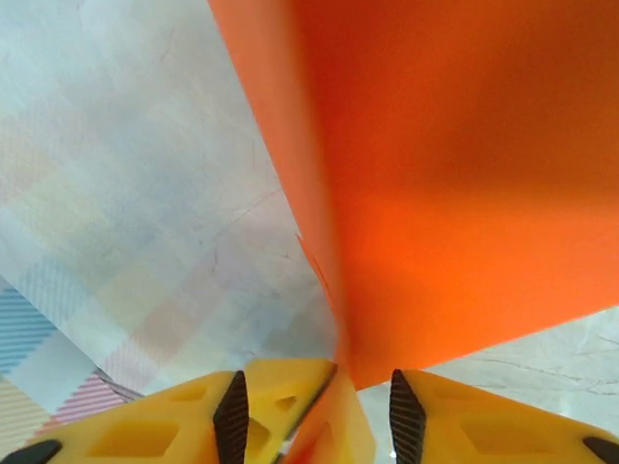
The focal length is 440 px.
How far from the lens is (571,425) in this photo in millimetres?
66

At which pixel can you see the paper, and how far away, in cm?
(483, 181), 10.1 cm

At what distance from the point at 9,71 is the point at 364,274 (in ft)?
0.563

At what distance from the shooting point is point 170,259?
22.7 centimetres

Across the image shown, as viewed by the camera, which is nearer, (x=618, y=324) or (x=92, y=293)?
(x=618, y=324)

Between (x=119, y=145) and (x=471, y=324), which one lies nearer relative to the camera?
(x=471, y=324)

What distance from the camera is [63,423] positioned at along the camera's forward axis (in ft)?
2.015

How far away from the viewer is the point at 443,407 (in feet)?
0.235

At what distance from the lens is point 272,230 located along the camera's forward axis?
16.1 cm

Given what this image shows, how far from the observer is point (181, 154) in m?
0.159

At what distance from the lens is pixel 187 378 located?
37.8 centimetres

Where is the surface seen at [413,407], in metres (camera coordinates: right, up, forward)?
(0.018, -0.030, 0.075)

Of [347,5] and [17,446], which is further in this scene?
[17,446]

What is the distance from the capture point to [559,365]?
130 millimetres

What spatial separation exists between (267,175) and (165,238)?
93 millimetres

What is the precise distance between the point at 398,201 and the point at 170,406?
75 mm

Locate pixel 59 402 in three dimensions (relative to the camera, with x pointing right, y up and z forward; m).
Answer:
(-0.350, -0.238, 0.613)

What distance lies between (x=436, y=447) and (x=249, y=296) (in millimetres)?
153
